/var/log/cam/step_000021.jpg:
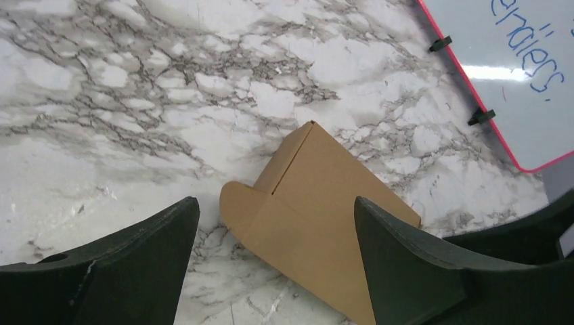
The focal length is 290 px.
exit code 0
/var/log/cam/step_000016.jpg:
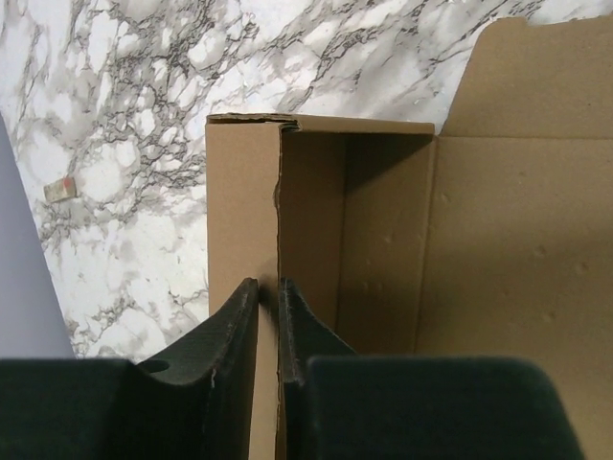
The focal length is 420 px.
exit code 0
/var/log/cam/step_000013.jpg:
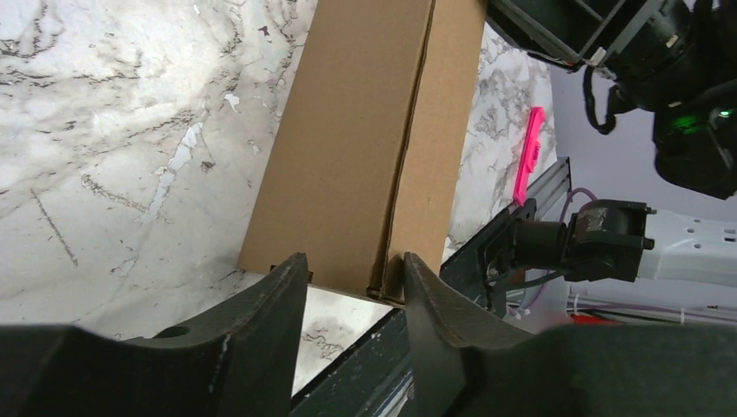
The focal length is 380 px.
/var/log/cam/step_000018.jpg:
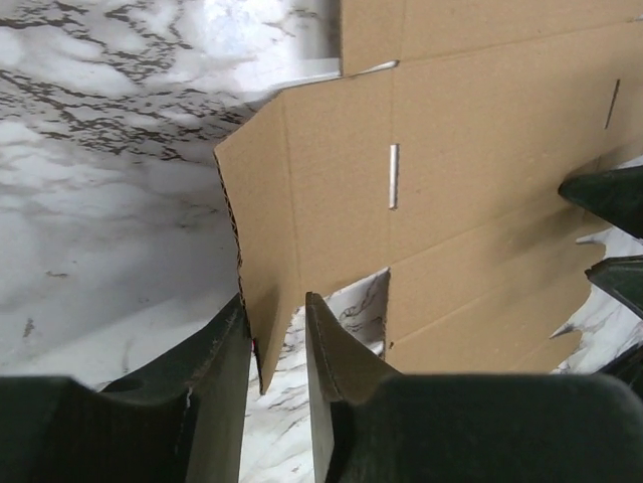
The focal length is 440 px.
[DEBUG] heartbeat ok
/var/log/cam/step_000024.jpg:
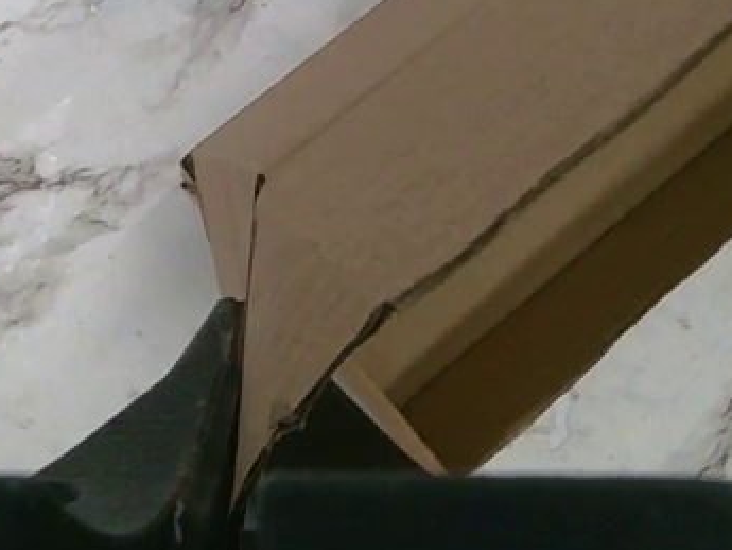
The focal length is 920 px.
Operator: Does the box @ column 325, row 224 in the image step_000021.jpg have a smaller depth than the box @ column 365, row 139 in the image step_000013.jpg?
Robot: No.
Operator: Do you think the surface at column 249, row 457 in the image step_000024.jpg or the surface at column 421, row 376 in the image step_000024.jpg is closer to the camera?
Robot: surface at column 249, row 457 in the image step_000024.jpg
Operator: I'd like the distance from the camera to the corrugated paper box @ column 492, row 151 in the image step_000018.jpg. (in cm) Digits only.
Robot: 22.1
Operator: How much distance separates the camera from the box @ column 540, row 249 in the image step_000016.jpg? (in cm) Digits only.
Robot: 18.1
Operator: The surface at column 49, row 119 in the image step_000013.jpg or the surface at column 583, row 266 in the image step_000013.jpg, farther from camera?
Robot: surface at column 583, row 266 in the image step_000013.jpg
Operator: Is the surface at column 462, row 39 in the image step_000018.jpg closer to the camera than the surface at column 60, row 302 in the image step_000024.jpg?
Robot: Yes.
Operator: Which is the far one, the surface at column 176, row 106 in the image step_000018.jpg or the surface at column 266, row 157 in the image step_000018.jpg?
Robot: surface at column 266, row 157 in the image step_000018.jpg
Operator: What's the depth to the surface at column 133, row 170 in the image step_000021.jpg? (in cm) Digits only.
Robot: 24.8
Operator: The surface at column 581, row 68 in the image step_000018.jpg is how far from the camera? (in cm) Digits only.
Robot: 23.7
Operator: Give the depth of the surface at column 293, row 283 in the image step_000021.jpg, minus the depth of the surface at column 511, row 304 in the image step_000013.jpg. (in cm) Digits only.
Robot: -20.6
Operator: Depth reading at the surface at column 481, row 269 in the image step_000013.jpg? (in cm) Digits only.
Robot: 43.4
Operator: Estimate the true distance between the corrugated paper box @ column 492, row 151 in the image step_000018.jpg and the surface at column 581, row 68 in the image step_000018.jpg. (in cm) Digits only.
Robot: 7.2
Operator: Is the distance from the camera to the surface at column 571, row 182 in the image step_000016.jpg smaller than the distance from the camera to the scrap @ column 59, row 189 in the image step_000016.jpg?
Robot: Yes.
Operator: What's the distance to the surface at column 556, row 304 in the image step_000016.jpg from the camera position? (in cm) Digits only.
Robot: 18.0
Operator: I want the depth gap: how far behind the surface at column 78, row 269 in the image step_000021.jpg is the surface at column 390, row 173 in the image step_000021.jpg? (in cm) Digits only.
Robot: 33.8
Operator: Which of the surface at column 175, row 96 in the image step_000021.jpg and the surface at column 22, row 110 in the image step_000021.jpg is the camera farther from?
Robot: surface at column 175, row 96 in the image step_000021.jpg
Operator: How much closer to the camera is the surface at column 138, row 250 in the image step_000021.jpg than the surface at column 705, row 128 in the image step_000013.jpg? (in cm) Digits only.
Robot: 17.3
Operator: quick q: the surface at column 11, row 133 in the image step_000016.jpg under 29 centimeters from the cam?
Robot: No.
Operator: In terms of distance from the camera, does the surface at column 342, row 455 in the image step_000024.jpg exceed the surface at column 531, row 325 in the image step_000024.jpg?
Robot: No.
